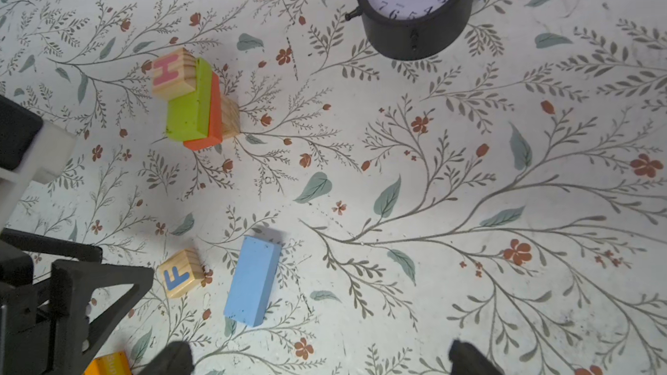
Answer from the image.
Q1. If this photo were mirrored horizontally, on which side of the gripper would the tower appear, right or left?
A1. right

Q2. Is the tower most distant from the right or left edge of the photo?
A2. right

